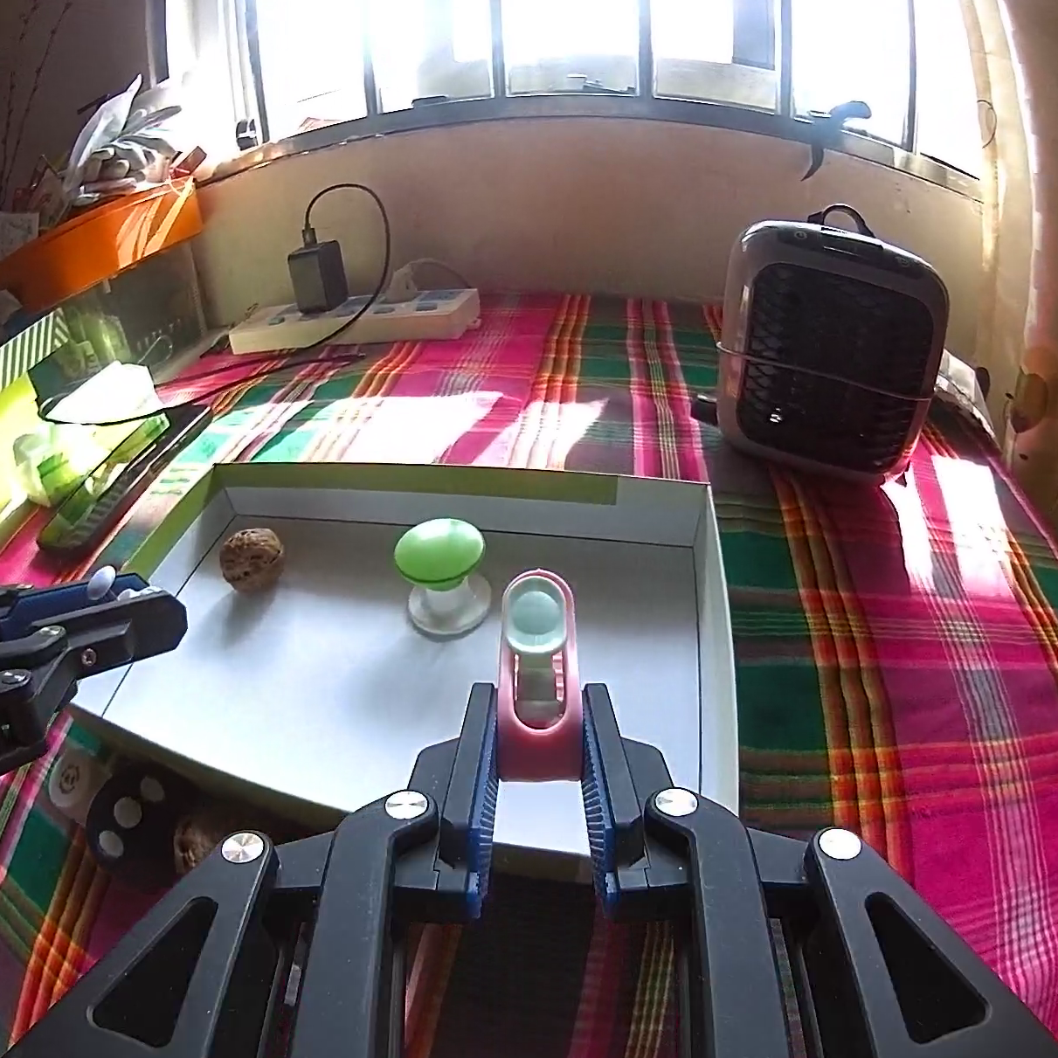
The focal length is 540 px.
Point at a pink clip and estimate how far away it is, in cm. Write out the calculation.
Pixel: (538, 679)
Endpoints: (499, 675), (577, 675)
Apparent size = 577 - 499 = 78 px
Physical size ≈ 1.7 cm
Distance = focal length · physical size / apparent size = 540 · 1.7 / 78 = 11.8 cm
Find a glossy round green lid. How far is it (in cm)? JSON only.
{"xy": [437, 552], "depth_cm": 19.0}
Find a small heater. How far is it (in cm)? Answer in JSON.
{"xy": [834, 323], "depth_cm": 20.6}
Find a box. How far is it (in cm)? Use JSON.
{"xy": [300, 698], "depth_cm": 18.4}
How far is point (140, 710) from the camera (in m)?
0.176
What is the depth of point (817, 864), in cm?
6.0
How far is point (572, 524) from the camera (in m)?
0.231
